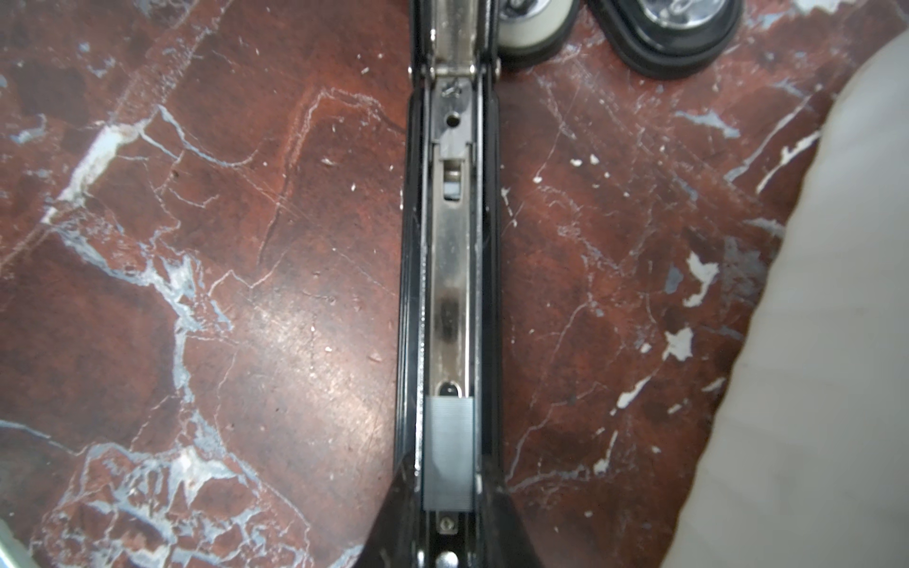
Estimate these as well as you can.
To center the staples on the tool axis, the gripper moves 0.00 metres right and 0.02 metres up.
